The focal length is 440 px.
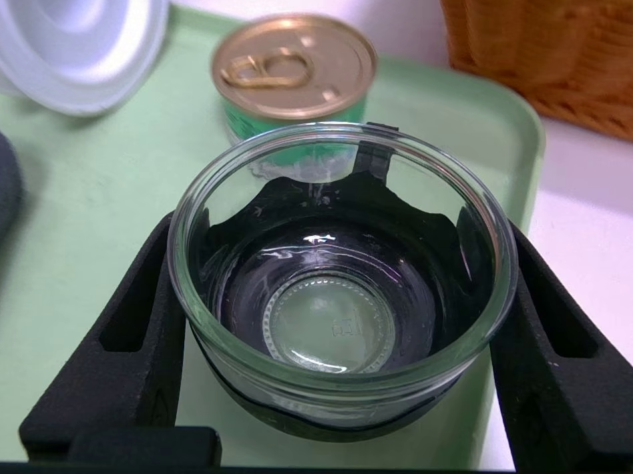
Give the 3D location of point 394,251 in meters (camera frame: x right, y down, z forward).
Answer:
(0.024, 0.005, 0.140)

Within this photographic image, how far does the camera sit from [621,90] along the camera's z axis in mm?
186

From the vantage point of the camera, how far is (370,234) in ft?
0.47

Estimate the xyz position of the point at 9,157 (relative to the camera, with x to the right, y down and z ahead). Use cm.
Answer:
(-11.3, -3.0, 15.3)

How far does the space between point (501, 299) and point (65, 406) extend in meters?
0.09

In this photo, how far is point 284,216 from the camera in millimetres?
139

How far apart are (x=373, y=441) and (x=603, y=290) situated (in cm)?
11.6

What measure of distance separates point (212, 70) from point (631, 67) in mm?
162

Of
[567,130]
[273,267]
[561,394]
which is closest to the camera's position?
[561,394]

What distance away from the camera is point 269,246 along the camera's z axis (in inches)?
5.57

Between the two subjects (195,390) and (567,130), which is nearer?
(195,390)

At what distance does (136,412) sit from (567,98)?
0.22 metres

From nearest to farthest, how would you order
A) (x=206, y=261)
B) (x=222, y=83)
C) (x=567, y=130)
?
(x=206, y=261) < (x=222, y=83) < (x=567, y=130)

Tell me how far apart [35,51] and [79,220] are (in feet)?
0.23

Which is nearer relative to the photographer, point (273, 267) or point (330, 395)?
point (330, 395)

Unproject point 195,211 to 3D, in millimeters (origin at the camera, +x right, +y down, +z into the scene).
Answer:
(-31, -7, 110)

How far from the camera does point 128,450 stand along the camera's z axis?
0.198ft

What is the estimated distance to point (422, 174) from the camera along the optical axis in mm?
125

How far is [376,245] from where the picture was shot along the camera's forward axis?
0.467ft

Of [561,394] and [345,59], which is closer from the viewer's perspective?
[561,394]

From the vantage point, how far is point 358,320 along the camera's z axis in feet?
0.46

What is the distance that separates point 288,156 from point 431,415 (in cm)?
9.6

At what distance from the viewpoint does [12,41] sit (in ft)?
0.50
